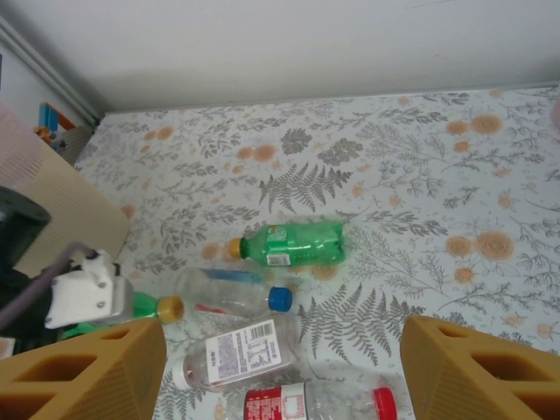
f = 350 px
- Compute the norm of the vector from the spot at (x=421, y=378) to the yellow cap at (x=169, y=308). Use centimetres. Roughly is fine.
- Approximately 38cm.
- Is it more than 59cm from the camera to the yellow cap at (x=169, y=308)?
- No.
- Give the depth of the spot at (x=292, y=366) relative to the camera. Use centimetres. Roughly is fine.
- Approximately 41cm.
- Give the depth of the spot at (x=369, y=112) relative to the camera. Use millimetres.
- Approximately 602mm.
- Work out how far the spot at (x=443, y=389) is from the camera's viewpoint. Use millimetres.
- Approximately 72mm.
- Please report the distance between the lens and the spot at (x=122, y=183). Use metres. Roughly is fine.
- Approximately 0.71m.
